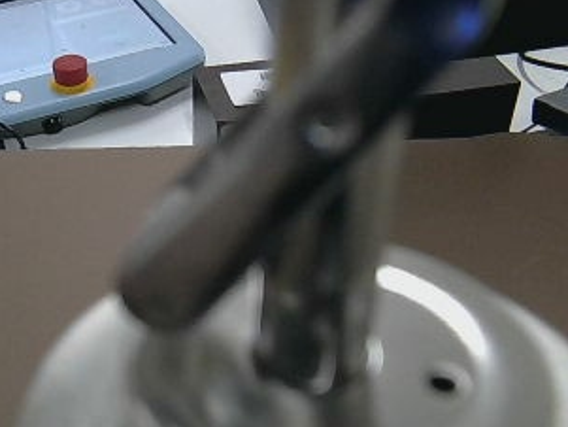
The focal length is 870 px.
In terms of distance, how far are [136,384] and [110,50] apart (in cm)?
66.1

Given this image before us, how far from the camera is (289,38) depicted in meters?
0.110

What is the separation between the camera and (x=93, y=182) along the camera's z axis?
0.479 m

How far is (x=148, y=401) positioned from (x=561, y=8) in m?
0.492

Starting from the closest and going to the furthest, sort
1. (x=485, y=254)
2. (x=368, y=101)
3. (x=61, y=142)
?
1. (x=368, y=101)
2. (x=485, y=254)
3. (x=61, y=142)

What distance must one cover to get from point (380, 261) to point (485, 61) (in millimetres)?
581

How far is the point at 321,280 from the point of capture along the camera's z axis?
122 millimetres

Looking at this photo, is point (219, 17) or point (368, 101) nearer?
point (368, 101)

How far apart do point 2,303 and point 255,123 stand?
0.320 m

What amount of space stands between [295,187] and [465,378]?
4.8 cm

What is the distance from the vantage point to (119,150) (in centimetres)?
50.6

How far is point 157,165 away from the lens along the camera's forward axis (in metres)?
0.495

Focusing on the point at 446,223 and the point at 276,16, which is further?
the point at 446,223

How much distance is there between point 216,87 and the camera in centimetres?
64.1

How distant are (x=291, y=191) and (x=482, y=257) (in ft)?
1.139

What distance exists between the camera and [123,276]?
0.392ft

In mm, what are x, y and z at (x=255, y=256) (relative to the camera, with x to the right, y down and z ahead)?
(-4, 6, 117)

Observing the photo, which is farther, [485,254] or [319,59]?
[485,254]

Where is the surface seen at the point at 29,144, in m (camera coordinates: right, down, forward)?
(-0.204, -0.056, 0.687)

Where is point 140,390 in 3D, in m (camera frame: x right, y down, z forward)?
(-0.022, 0.027, 0.131)

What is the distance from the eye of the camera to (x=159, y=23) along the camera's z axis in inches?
31.36

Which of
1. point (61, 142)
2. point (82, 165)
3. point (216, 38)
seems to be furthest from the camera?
point (216, 38)

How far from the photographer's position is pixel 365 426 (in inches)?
4.97
